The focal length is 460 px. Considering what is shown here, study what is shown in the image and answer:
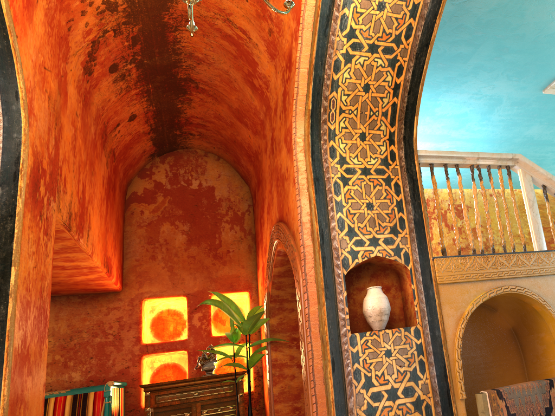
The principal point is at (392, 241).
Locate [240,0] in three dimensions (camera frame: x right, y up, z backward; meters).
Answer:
(-1.62, 2.56, -4.91)

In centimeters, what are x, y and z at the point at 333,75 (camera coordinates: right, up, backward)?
(-52, 148, -412)

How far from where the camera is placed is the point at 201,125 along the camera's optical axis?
7559 millimetres

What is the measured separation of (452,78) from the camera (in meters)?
5.90

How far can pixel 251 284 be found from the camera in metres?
7.99

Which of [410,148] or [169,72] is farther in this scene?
[169,72]

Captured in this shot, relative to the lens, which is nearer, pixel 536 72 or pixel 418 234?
pixel 418 234

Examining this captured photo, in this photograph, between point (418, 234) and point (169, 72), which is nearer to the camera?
point (418, 234)

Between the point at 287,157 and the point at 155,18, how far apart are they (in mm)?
2263

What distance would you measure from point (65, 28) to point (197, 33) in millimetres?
1561

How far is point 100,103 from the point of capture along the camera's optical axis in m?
5.55

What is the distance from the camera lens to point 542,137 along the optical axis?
8020 millimetres

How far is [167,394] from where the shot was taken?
6.56 m

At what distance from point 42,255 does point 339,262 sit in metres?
2.34

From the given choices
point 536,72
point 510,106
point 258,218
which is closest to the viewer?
point 536,72

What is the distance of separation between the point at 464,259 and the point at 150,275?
550cm

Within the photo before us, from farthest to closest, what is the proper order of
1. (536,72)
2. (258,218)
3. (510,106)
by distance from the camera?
(258,218) > (510,106) > (536,72)

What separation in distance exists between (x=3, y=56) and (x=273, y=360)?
15.2 ft

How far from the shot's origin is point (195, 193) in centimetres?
809

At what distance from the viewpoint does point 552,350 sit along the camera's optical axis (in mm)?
4831

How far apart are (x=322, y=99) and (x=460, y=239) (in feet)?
20.0

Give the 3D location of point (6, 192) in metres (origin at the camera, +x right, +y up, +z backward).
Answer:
(-2.73, 0.35, -3.29)

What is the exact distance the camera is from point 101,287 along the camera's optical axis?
6.81m
